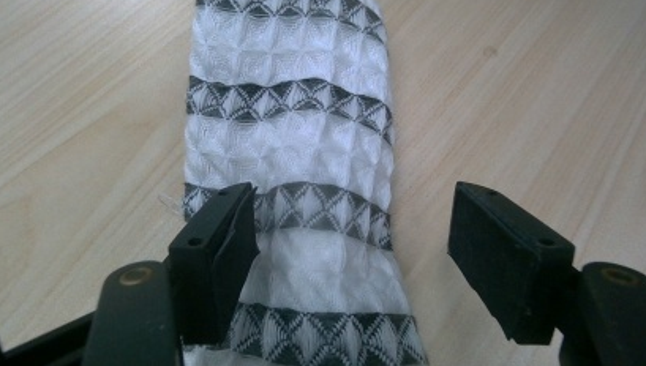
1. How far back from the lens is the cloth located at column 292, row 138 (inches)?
4.1
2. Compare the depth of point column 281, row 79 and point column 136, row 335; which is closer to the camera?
point column 136, row 335
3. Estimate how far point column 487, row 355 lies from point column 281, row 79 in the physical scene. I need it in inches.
4.4
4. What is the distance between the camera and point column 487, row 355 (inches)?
4.4
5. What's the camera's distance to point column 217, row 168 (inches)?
4.2
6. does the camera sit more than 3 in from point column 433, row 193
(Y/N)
Y.
